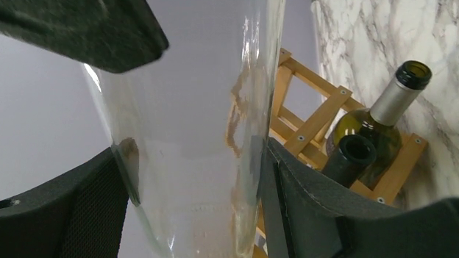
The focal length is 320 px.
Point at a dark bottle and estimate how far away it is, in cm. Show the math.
Pixel: (352, 156)
Endpoints: (335, 150), (364, 169)
Size in pixels = sqrt((364 - 335)^2 + (169 - 150)^2) = 35 px
Physical size ≈ 2.6 cm
Distance = focal length * physical size / size in pixels = 320 * 2.6 / 35 = 23.8 cm
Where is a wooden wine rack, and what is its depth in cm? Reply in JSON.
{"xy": [301, 134], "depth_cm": 38.1}
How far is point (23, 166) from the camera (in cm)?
65.4
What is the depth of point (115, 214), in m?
0.108
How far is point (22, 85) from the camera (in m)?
0.712
